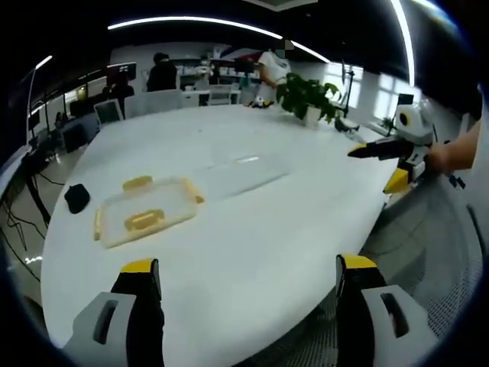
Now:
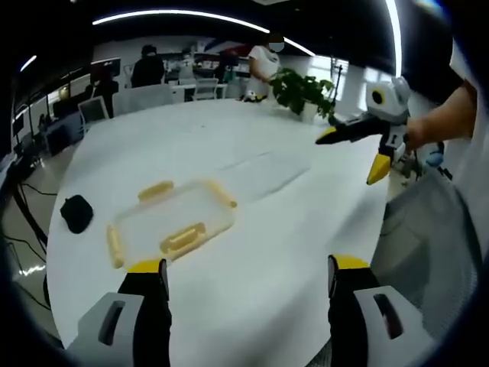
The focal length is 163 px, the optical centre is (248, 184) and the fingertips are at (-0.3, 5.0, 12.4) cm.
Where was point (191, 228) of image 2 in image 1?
[150, 212]
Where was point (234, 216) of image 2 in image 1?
[197, 210]
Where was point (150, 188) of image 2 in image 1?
[132, 180]
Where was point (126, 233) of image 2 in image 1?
[108, 214]
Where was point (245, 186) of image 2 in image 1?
[218, 185]
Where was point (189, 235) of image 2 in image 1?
[148, 218]
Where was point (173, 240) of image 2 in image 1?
[134, 220]
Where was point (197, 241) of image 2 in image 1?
[158, 225]
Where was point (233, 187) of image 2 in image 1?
[204, 185]
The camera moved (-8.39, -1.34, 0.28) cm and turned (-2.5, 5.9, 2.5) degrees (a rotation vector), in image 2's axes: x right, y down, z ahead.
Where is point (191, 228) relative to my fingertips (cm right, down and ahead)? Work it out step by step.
Same point in image 1: (150, 212)
Lens distortion: too large to triangulate
Depth ≈ 16.9 cm
Right of the camera ≈ -6.4 cm
Down from the camera ≈ 5.0 cm
Offset = (right, down, depth) - fingertips = (-6.4, 5.0, 16.9) - (-0.3, 5.0, 12.4) = (-6.1, 0.0, 4.5) cm
Between the fingers? no
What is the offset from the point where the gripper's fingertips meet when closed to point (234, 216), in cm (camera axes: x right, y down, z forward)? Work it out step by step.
Same point in image 1: (197, 210)
Lens distortion: small
With the camera's turn undone = (197, 210) rotated by (2.5, -5.9, -2.5) degrees = (179, 206)
Parallax in x = 179 - 234 = -55 px
Pixels from centre = 179 - 248 = -69 px
Depth = (focal length * move right - pixels from centre * move ahead) / parallax = (163 * (-8.39) - (-69) * 0.28) / (-55) = (-1367.57 - (-19.32)) / (-55) = -1348.25 / (-55) = 24.5 cm
Right of the camera ≈ -2.2 cm
Down from the camera ≈ 5.0 cm
Offset = (right, down, depth) - fingertips = (-2.2, 5.0, 24.5) - (-0.3, 5.0, 12.4) = (-1.9, 0.0, 12.1) cm
Between the fingers? no
